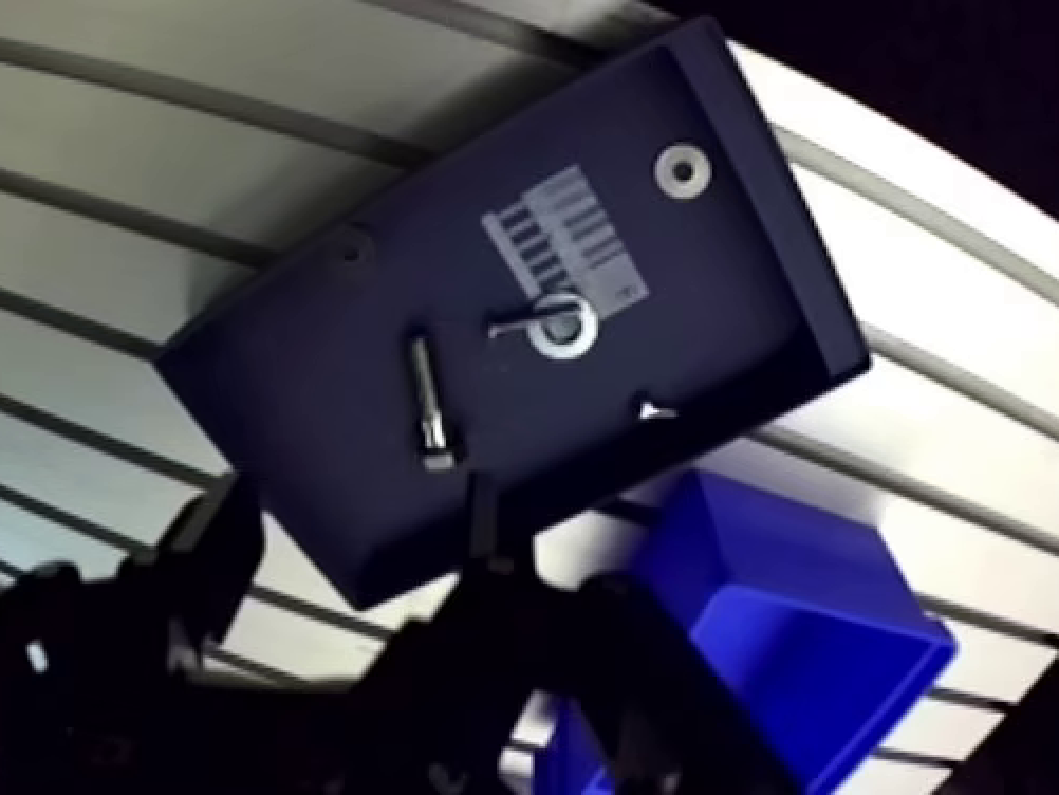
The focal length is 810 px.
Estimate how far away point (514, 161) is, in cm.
24.6
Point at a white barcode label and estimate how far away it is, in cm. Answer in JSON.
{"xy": [554, 237], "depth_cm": 25.8}
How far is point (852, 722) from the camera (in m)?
0.282
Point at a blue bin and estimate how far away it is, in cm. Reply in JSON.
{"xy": [772, 576], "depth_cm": 24.9}
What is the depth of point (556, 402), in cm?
28.5
